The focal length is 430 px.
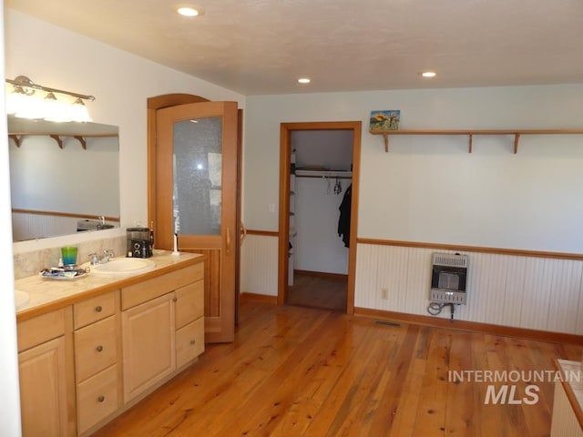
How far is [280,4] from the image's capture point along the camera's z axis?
7.20ft

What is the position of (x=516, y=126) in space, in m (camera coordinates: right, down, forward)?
(2.11, -0.86, 4.04)

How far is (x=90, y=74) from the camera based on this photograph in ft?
9.68

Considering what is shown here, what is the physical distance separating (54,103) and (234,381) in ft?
7.29

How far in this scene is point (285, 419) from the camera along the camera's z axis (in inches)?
106

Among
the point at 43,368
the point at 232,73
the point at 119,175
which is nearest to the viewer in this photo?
the point at 43,368

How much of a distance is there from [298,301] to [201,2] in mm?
3700

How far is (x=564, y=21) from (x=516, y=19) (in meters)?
0.26

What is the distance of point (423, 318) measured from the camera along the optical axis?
176 inches

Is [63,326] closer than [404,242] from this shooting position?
Yes

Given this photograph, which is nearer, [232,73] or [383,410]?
[383,410]

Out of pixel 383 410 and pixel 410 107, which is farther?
pixel 410 107

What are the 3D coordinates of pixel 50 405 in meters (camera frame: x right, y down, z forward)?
(-1.18, 0.92, 2.12)

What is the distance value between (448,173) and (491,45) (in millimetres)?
1661

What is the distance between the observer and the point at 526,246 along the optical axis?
13.4 feet

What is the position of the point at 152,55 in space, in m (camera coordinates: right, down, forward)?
(-1.06, -1.24, 3.30)

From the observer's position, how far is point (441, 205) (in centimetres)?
433

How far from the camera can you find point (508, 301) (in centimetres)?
418

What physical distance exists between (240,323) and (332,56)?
266 centimetres

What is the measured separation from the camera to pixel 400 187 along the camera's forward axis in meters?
4.46

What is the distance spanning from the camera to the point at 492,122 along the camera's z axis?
412cm

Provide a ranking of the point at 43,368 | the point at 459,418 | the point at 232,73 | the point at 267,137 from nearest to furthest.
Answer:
the point at 43,368, the point at 459,418, the point at 232,73, the point at 267,137

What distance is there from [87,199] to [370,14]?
2.19 meters
